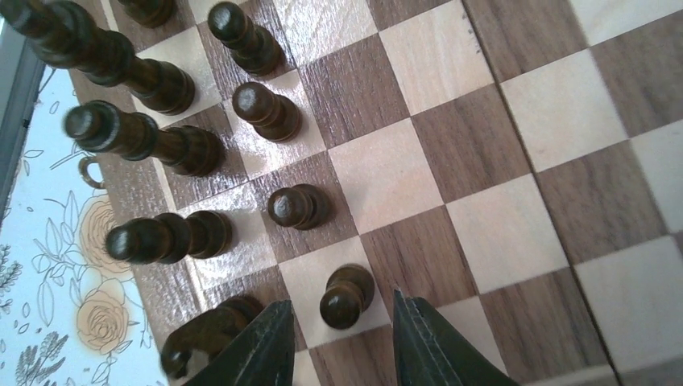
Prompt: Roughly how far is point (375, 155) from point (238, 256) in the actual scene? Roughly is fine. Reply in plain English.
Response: Straight line: 6 cm.

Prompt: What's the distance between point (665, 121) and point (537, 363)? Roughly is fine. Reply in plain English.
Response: Estimated: 8 cm.

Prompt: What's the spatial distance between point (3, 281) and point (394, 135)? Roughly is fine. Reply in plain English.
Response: It's about 20 cm.

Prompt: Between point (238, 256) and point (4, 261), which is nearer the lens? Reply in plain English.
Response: Point (238, 256) is nearer the lens.

